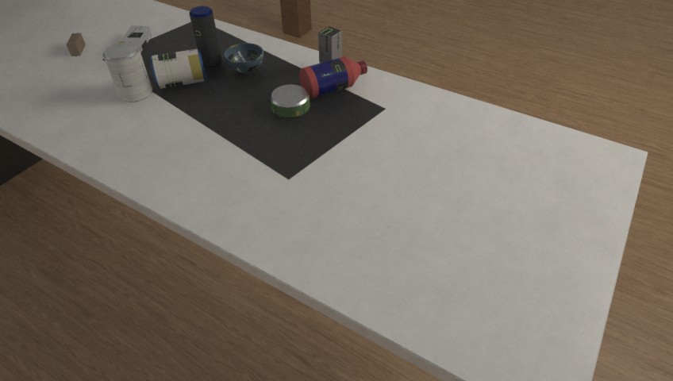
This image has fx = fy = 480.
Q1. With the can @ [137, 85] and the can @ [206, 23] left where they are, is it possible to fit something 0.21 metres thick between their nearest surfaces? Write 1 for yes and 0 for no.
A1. 0

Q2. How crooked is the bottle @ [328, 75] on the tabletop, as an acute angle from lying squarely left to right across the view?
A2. about 27°

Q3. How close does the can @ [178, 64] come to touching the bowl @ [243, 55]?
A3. about 0.05 metres

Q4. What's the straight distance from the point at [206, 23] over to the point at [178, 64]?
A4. about 0.12 metres

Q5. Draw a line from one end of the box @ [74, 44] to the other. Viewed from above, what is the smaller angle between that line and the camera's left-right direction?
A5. about 82°

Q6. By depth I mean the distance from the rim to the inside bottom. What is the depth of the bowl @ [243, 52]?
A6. about 0.04 metres

